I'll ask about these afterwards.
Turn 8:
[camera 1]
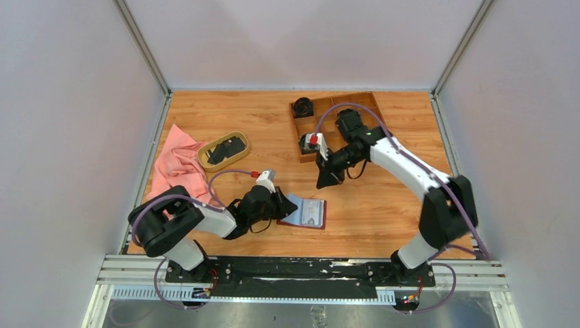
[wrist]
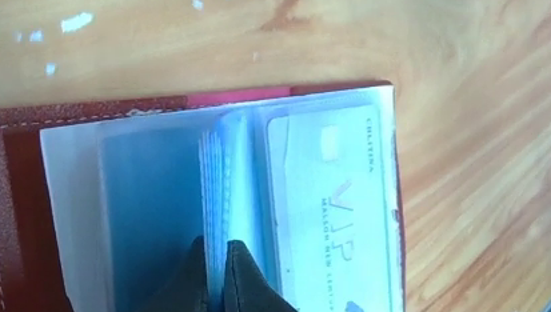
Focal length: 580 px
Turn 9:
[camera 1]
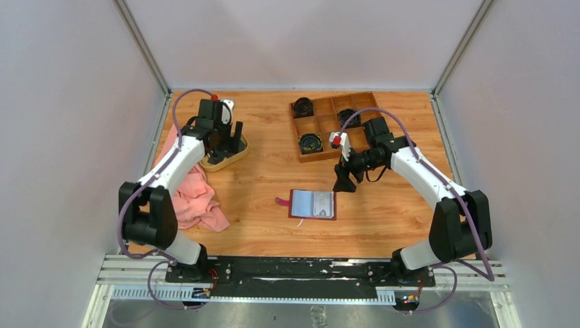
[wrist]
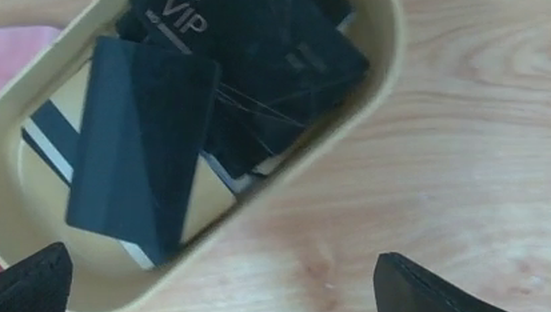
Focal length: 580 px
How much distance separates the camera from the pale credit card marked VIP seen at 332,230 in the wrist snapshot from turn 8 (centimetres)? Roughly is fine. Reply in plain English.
As far as I can tell, the pale credit card marked VIP seen at 332,230 in the wrist snapshot from turn 8 is 18 centimetres from the camera.
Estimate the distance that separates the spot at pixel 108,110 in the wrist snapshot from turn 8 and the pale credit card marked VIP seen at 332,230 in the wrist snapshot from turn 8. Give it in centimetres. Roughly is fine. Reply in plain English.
The straight-line distance between the spot at pixel 108,110 in the wrist snapshot from turn 8 and the pale credit card marked VIP seen at 332,230 in the wrist snapshot from turn 8 is 8 centimetres.
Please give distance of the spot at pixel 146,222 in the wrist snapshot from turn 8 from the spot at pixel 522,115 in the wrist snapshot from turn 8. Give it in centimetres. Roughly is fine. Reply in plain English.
Measured in 3D, the distance from the spot at pixel 146,222 in the wrist snapshot from turn 8 to the spot at pixel 522,115 in the wrist snapshot from turn 8 is 26 centimetres.
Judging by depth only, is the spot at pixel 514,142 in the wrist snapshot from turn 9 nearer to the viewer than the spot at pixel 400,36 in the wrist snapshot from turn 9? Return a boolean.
False
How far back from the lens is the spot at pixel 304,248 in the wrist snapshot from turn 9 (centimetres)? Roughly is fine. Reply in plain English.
The range from the camera to the spot at pixel 304,248 in the wrist snapshot from turn 9 is 27 centimetres.
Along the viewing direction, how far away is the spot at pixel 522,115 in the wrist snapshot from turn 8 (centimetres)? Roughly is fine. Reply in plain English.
From where the picture was taken, the spot at pixel 522,115 in the wrist snapshot from turn 8 is about 33 centimetres away.
